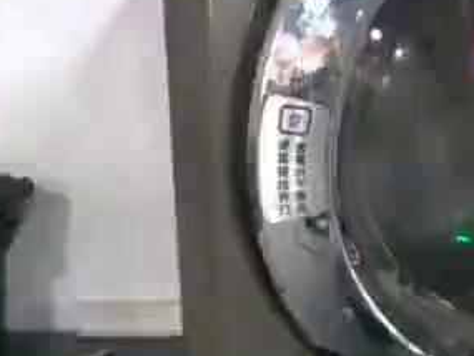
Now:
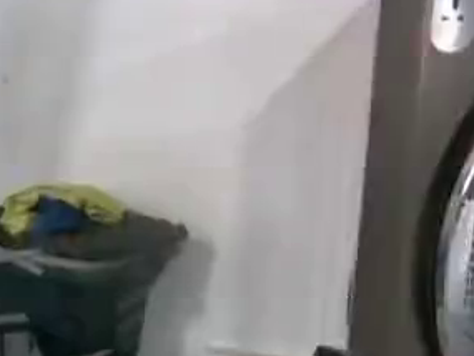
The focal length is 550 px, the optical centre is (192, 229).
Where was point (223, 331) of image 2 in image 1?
[92, 284]
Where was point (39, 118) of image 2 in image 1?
out of view
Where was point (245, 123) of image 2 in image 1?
[78, 60]
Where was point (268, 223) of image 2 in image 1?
[119, 165]
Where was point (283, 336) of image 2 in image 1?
[154, 278]
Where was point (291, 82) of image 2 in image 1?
[120, 9]
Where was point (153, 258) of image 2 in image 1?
out of view
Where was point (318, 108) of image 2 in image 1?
[152, 36]
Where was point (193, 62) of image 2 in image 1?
out of view
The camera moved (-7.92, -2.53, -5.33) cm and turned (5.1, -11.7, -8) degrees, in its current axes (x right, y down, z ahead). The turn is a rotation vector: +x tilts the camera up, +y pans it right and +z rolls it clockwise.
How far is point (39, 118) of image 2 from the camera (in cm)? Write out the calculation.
Match in image 1: out of view, so can't triangulate
Depth by eye ≈ 146.4 cm
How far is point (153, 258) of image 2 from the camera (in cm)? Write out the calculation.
Match in image 1: out of view, so can't triangulate
Depth by eye ≈ 126.0 cm
